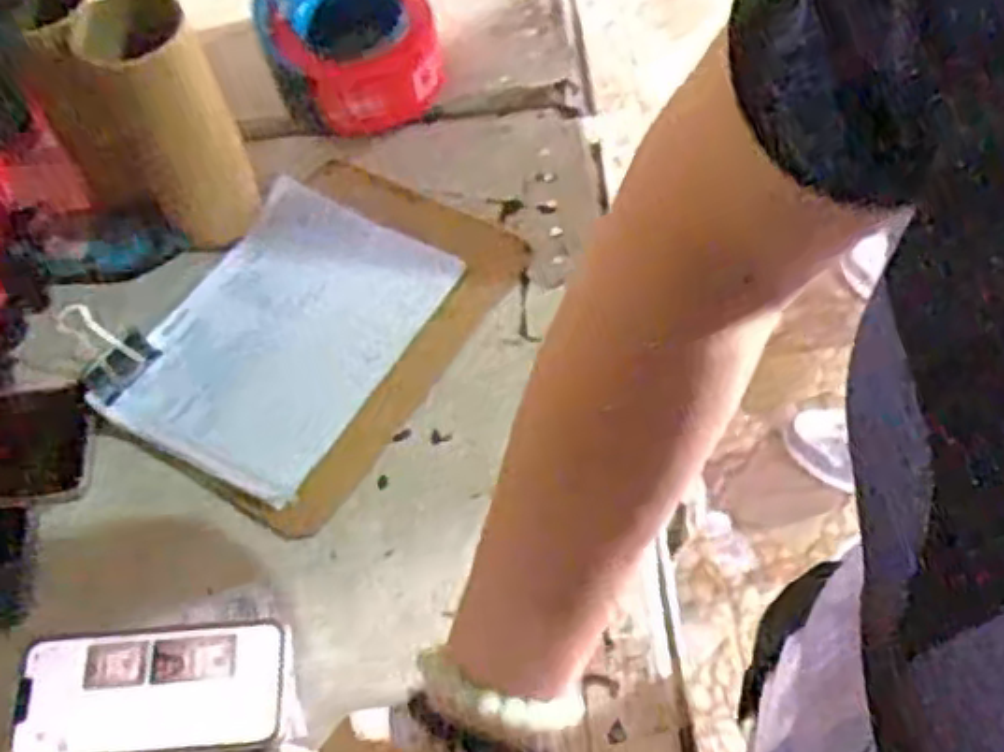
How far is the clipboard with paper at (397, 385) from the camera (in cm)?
69.6
